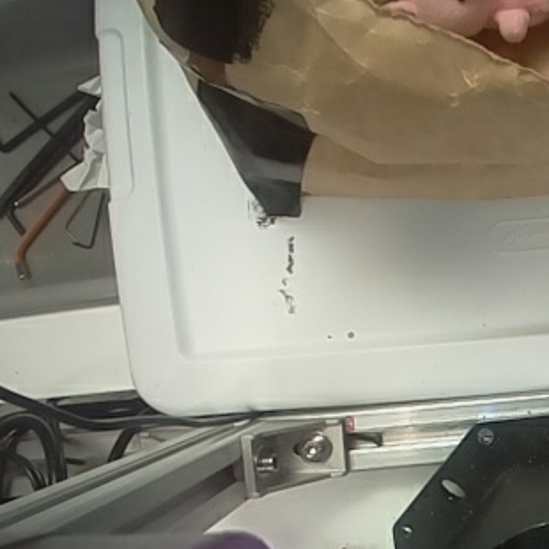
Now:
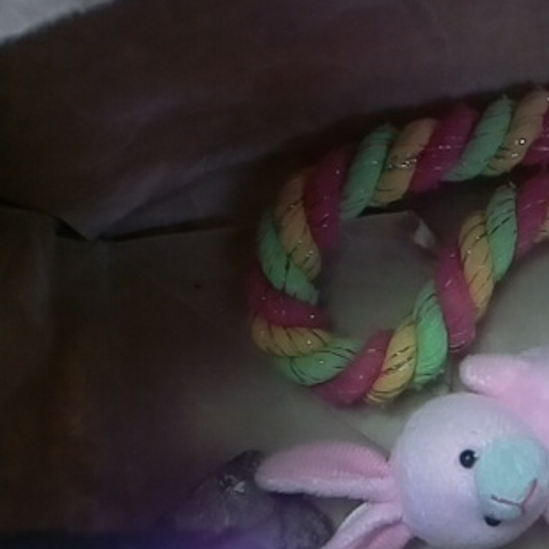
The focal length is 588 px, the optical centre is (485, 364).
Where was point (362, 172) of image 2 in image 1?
out of view
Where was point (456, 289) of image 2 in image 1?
out of view
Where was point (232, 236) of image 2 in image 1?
out of view
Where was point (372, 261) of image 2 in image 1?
out of view
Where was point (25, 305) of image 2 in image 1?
out of view
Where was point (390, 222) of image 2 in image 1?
out of view
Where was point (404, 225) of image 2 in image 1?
out of view
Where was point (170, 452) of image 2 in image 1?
out of view
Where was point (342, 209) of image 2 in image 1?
out of view
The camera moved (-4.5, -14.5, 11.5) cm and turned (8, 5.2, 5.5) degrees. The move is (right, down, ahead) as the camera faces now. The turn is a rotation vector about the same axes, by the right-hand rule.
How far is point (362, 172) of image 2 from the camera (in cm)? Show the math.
Same point in image 1: out of view, so can't triangulate
Estimated depth: about 13.9 cm
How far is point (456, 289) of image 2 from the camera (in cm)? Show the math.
Same point in image 1: out of view, so can't triangulate
Estimated depth: about 14.4 cm
